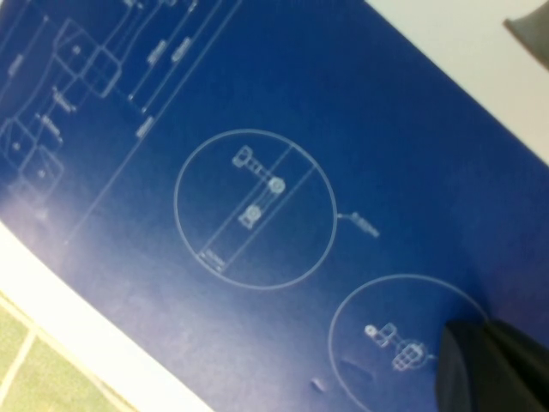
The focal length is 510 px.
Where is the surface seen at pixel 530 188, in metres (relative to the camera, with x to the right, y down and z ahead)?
(0.056, -0.007, 0.112)

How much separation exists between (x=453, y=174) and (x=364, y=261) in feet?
0.093

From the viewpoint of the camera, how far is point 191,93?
0.124 metres

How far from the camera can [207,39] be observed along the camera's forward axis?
0.120m

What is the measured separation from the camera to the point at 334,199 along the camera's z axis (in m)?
0.123

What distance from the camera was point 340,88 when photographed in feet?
0.382

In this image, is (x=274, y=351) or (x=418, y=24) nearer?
(x=418, y=24)

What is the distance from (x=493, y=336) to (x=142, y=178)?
3.48 inches

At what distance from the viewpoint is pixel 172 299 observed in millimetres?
139

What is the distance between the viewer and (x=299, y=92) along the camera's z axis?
119 mm

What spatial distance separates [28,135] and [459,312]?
0.117m

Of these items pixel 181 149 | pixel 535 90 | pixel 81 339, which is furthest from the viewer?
pixel 81 339

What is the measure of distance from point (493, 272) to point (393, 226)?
0.024 meters

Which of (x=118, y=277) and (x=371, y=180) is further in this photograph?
(x=118, y=277)

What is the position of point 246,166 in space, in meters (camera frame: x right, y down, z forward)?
(-0.006, -0.013, 0.126)

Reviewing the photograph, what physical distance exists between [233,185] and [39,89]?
0.056 m

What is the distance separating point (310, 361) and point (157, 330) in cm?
4.3

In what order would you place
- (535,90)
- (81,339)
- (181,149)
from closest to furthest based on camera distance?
(535,90)
(181,149)
(81,339)

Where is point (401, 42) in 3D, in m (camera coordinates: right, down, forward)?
(0.028, -0.038, 0.112)

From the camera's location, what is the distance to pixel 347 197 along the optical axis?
0.122 m

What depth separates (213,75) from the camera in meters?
0.122

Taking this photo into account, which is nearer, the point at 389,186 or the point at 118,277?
the point at 389,186

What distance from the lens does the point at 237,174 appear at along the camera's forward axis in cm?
12.7
